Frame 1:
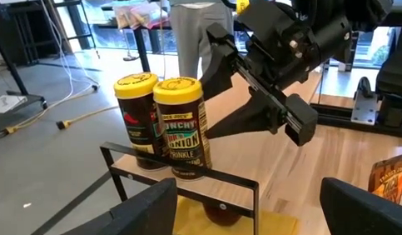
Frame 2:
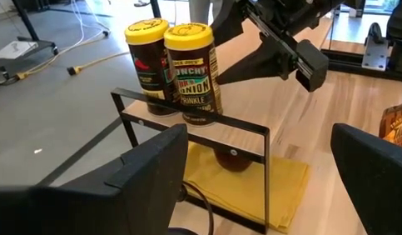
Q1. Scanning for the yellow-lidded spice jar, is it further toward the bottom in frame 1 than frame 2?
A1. Yes

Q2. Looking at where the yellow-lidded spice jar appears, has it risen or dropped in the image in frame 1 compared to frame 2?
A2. Dropped

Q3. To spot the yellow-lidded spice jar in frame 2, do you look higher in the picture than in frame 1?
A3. Yes

